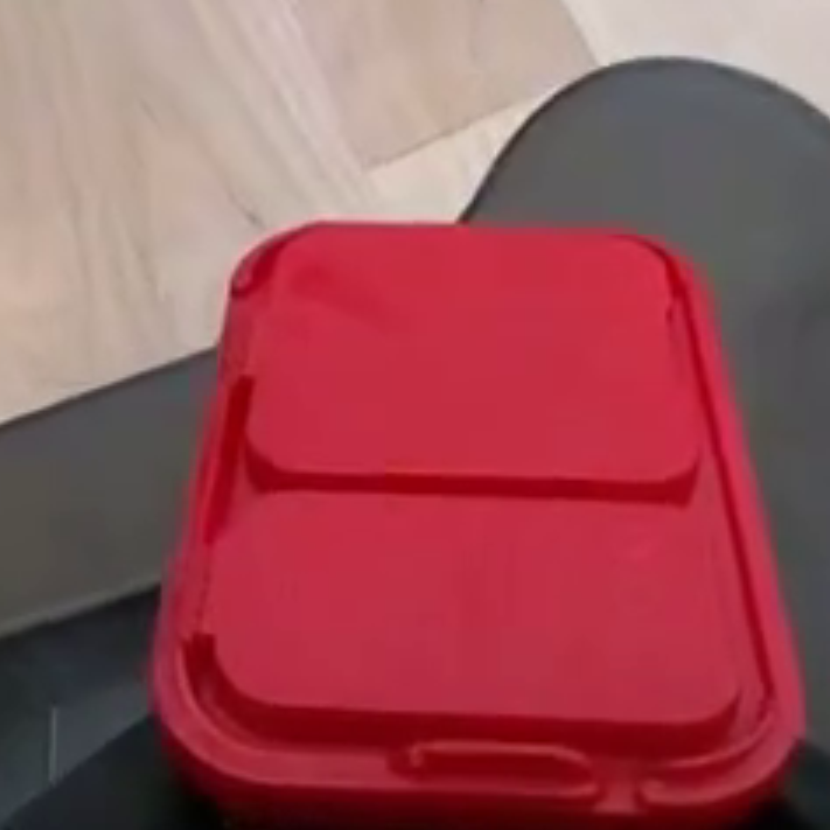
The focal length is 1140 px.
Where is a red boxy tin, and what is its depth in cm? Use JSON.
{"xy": [474, 667], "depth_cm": 7.6}
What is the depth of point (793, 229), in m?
0.193
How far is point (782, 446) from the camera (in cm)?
18.1
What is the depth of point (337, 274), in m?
0.097
